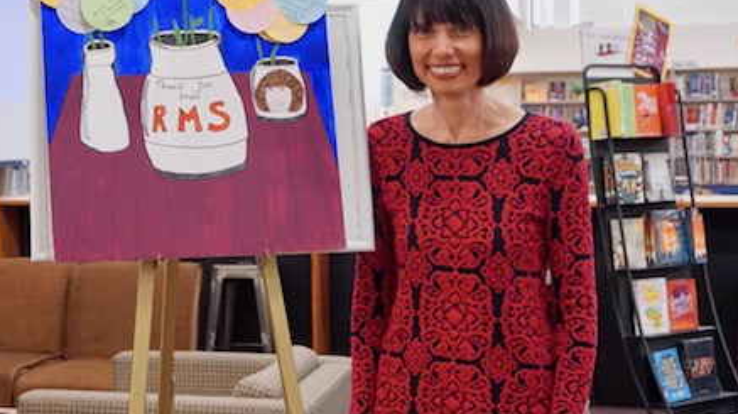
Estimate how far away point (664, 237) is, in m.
4.691
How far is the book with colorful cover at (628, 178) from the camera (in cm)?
462.5
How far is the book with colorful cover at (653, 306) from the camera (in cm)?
462.1
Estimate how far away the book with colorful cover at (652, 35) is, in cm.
517.2
